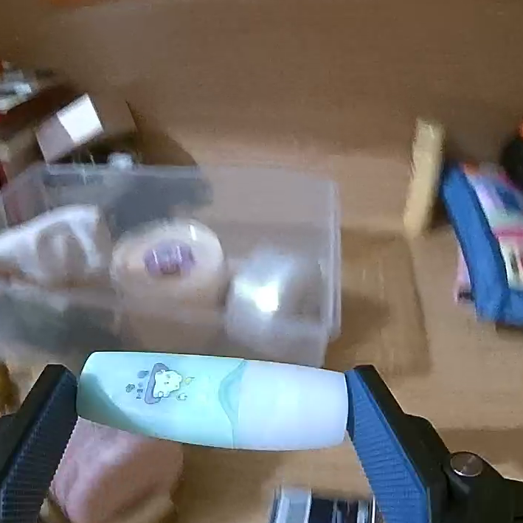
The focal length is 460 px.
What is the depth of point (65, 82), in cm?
43.2
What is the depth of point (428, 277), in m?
0.33
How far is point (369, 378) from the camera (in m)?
0.10
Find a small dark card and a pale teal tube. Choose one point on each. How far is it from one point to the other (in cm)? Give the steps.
Small dark card: pixel (325, 518), depth: about 18.3 cm
Pale teal tube: pixel (215, 400), depth: about 10.8 cm
Difference in the image plane: about 10.1 cm
Depth difference = 18.3 - 10.8 = 7.5 cm
Total distance = sqrt(difference in the image plane^2 + depth difference^2) = sqrt(10.1^2 + 7.5^2) = 12.6 cm
